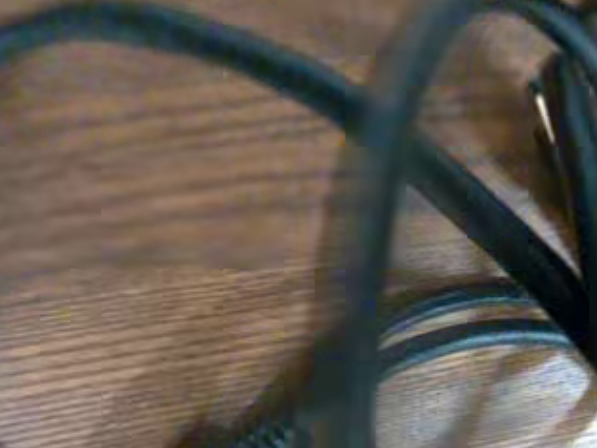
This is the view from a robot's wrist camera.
viewer distance to point 491,0	15 cm
distance point 491,0 to point 132,384	12 cm
point 180,12 camera depth	14 cm
measured depth of point 60,246	14 cm
